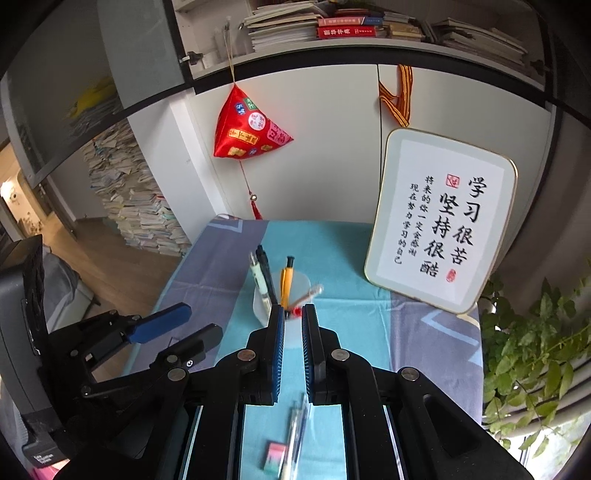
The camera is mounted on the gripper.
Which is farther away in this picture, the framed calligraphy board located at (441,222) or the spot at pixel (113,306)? the spot at pixel (113,306)
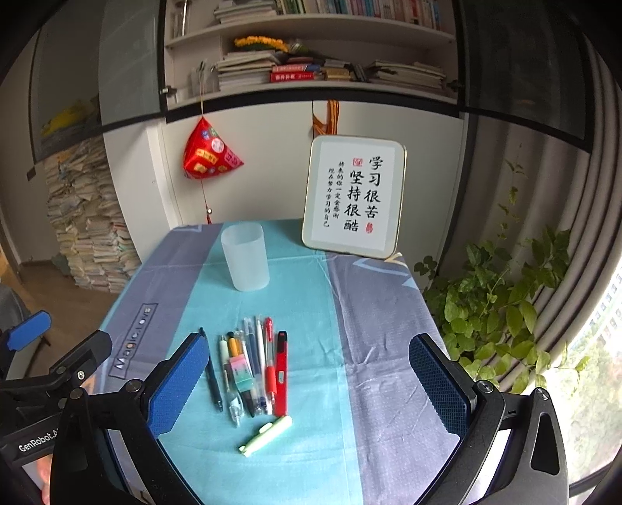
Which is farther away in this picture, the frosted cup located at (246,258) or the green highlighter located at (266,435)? the frosted cup
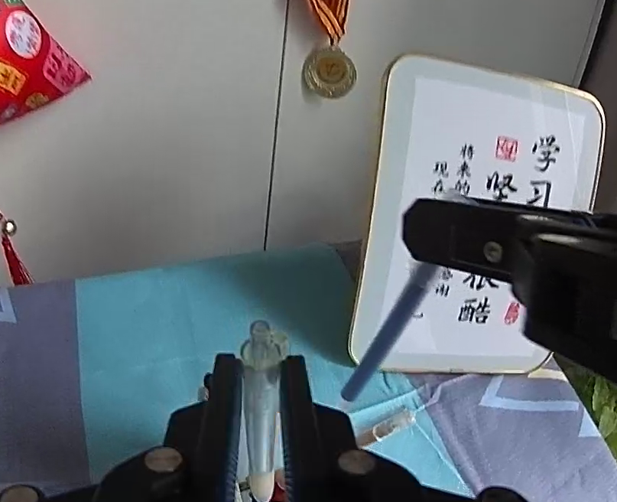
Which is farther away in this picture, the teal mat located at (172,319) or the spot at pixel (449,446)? the teal mat located at (172,319)
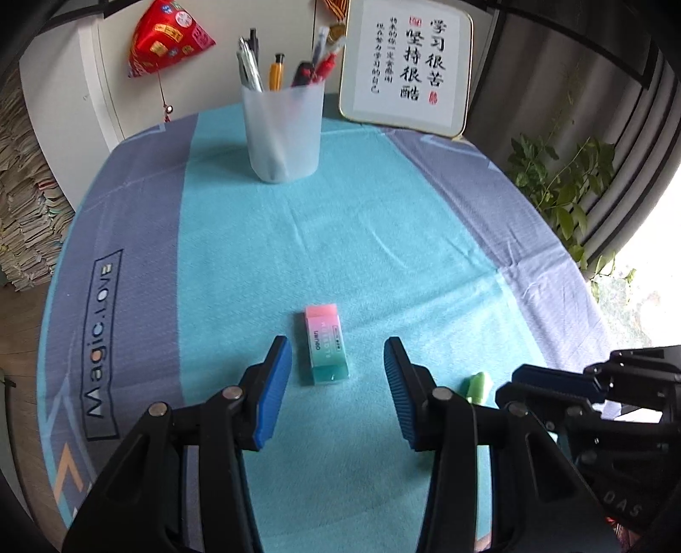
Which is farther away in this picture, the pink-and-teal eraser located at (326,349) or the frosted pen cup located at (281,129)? the frosted pen cup
